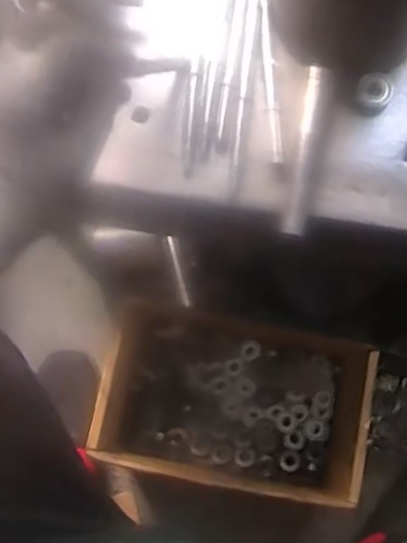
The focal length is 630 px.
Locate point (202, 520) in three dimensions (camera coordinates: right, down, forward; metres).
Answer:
(-0.001, 0.343, 0.855)

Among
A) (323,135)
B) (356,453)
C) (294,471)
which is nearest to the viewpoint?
(323,135)

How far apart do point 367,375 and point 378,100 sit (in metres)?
0.322

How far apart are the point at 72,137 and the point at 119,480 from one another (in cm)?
59.3

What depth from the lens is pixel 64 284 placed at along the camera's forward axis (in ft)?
2.966

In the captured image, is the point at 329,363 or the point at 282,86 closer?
the point at 282,86

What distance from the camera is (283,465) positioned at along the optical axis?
79.8 centimetres

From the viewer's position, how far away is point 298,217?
1.574 feet

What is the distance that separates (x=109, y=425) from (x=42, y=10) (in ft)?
1.671

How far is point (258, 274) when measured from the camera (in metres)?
0.867

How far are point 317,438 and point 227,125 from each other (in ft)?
1.548

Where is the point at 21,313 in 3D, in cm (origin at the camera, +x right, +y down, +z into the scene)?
(-26.1, 6.0, 90.4)

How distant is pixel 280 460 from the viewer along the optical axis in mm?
802

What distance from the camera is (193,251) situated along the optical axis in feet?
2.818

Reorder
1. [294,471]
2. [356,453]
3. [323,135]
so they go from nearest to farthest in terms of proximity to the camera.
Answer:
[323,135], [356,453], [294,471]

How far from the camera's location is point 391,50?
49.5 cm

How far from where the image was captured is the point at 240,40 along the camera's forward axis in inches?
20.11

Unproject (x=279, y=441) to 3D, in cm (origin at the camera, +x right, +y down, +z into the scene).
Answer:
(9.9, 22.3, 81.2)

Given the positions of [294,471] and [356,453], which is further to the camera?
[294,471]

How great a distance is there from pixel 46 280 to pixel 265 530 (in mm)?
464

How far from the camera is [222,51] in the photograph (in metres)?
0.511

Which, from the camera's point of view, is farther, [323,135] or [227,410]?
[227,410]

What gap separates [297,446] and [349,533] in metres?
0.139
